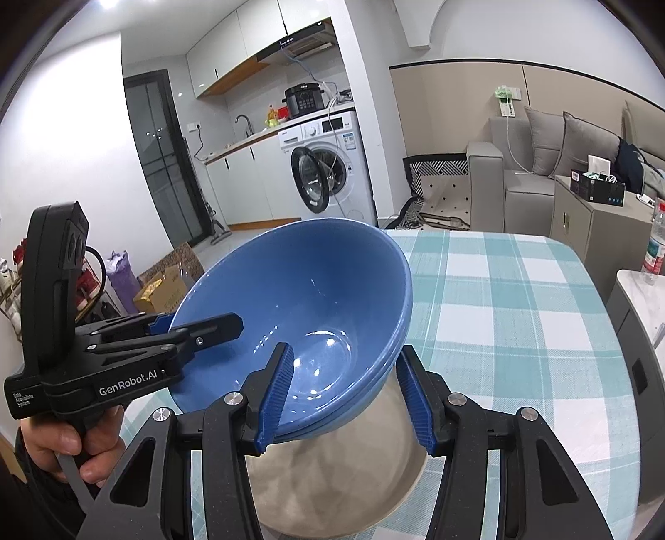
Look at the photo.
> The bowl @ column 299, row 283 is how far from the camera?
(A) 10.9 cm
(B) 21.6 cm
(B)
> Depth reading at the spot at pixel column 140, row 299?
(A) 39.9 cm
(B) 104.0 cm
(C) 64.4 cm
(B)
> Find the distance between the spot at pixel column 340, row 131 and the camera.
(A) 90.3 cm
(B) 139.4 cm
(C) 58.5 cm
(D) 215.2 cm
(B)
> Estimate the true distance between the plate @ column 333, row 490 and the tablecloth @ column 520, row 312.
(A) 17.0 cm
(B) 31.9 cm
(C) 59.8 cm
(D) 9.0 cm
(B)
